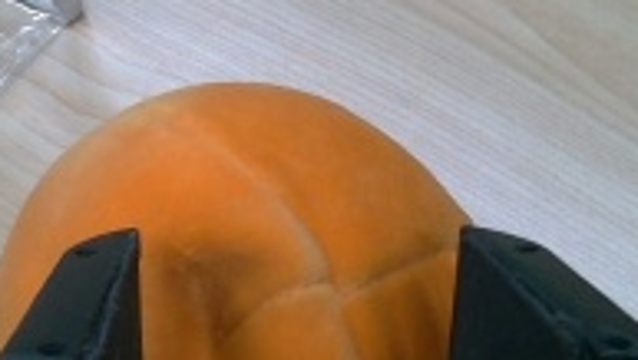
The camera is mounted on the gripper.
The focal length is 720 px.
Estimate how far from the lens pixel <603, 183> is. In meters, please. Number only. 0.257
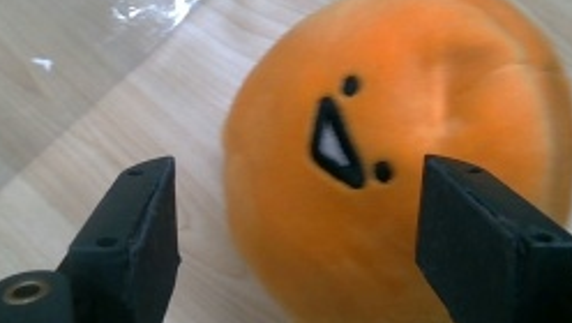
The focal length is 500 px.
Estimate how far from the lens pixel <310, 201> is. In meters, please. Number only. 0.144
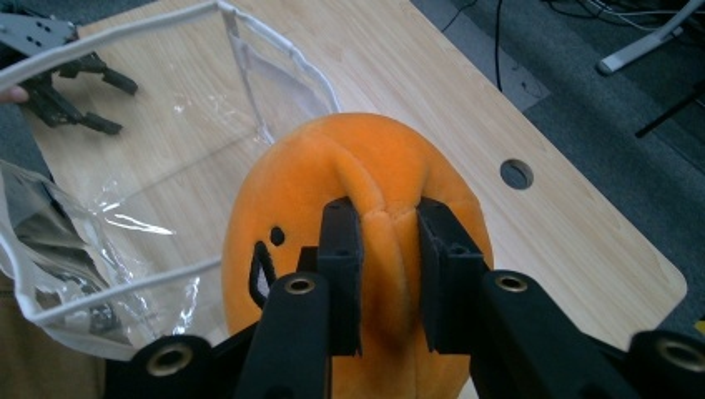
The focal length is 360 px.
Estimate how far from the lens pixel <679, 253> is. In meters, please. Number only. 1.212
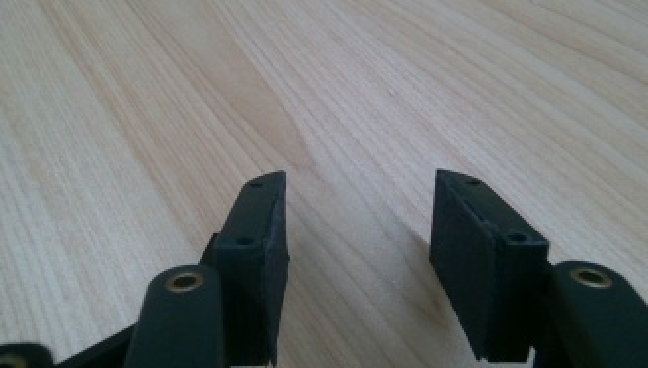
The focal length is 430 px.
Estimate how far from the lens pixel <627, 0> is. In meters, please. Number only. 0.162
